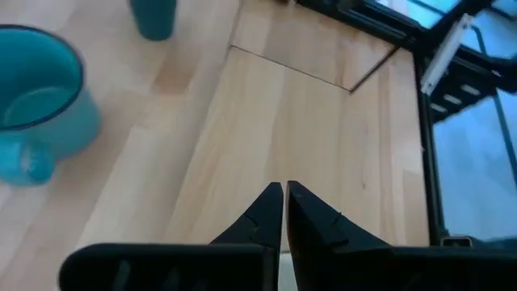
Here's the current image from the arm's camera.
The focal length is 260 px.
Does the handle lie within pixel columns width / 2 to width?
Answer:
No.
If you stood beside the camera facing the same way as the lens, which side is the teal mug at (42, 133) on, right or left?
Answer:
Left.
